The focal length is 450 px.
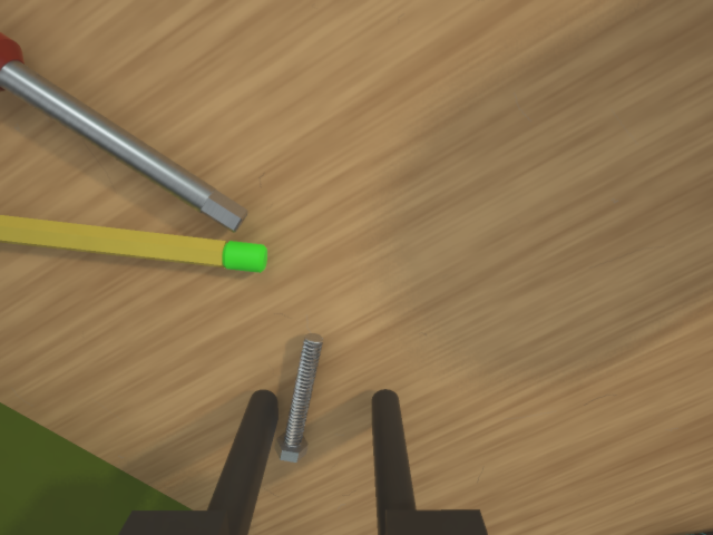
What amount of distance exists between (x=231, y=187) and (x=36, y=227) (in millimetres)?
53

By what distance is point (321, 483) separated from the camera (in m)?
0.160

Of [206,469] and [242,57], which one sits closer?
[242,57]

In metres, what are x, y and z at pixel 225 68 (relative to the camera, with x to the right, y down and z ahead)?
(-0.033, -0.051, 0.115)

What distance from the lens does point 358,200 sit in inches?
4.94

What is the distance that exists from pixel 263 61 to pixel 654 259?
12.2cm

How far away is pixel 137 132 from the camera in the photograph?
0.393 feet

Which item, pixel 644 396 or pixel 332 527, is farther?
pixel 332 527

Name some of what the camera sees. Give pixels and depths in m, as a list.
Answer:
- bolt (305, 377): 0.136 m
- pencil (133, 243): 0.122 m
- screwdriver (113, 138): 0.110 m

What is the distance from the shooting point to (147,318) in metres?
0.138

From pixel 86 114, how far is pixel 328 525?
0.154 metres

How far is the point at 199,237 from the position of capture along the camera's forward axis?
125 mm

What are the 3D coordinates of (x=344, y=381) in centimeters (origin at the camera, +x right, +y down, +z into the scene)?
(-0.4, 3.7, 14.5)

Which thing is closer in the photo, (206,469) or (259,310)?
(259,310)

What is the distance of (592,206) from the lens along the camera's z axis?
12.6 centimetres

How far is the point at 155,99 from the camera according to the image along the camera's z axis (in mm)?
117

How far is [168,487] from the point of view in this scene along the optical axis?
0.161 metres

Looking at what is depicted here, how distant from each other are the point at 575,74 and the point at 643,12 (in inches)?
0.78
